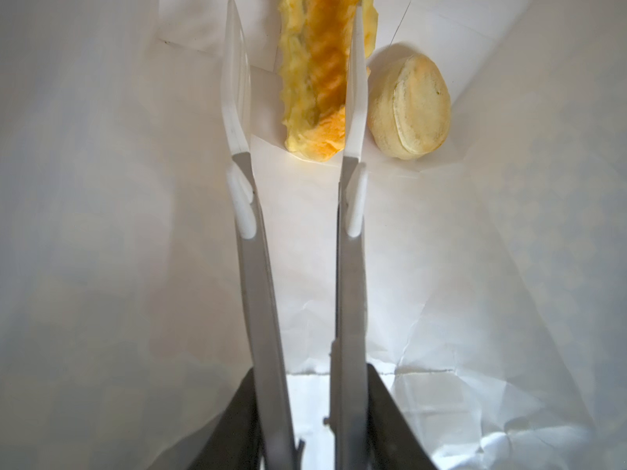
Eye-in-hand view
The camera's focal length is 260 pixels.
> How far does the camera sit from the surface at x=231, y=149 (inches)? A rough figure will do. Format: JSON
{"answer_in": 4}
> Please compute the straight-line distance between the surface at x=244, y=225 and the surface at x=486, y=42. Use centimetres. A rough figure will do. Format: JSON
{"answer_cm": 28}
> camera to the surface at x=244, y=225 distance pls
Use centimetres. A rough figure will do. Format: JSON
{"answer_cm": 8}
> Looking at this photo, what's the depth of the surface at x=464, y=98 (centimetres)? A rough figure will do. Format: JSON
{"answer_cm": 27}
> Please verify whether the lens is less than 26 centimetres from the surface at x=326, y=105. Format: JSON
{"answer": true}
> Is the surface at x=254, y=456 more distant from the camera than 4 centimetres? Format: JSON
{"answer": true}
